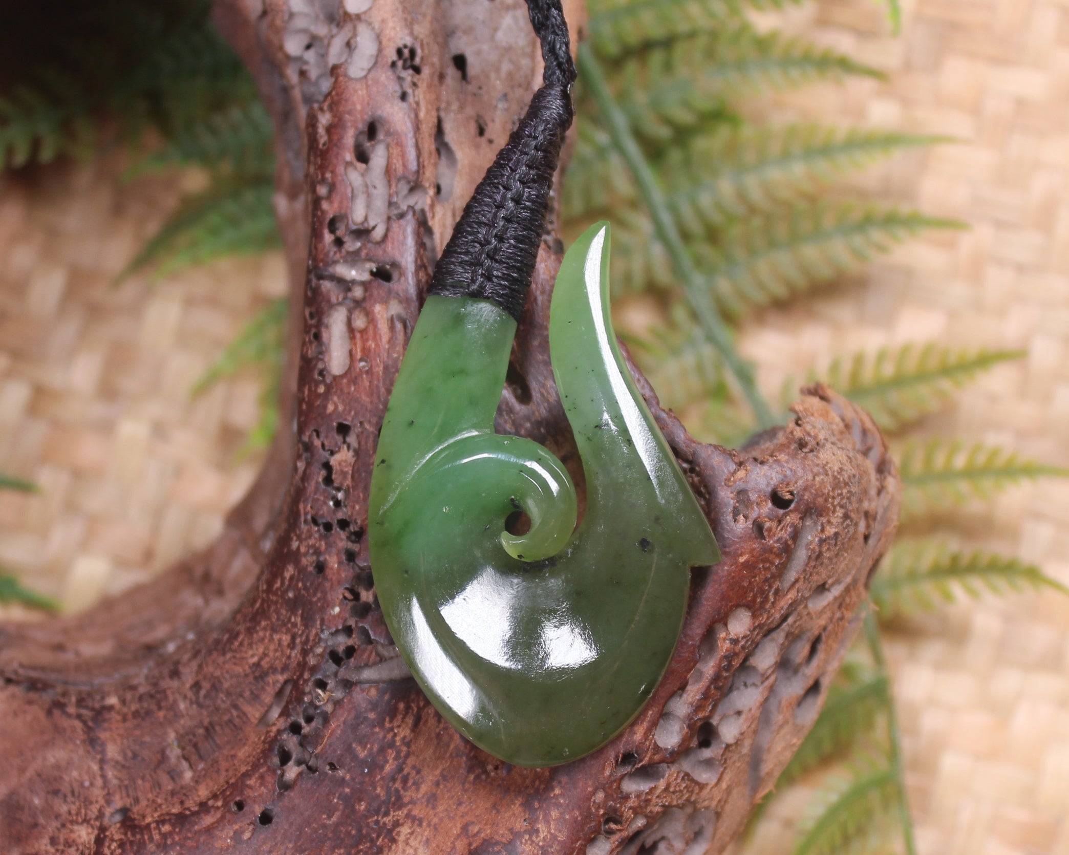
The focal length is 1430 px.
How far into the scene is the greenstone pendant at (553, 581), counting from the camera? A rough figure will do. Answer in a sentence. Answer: The greenstone pendant at (553, 581) sits about 5 inches away.
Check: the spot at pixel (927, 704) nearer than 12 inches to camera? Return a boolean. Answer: true
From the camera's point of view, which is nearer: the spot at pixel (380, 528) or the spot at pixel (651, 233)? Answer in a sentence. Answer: The spot at pixel (380, 528) is closest.
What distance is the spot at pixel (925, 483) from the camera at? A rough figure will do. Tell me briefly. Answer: 7 inches.
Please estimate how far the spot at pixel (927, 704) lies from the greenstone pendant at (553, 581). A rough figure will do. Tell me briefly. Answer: About 3 inches.
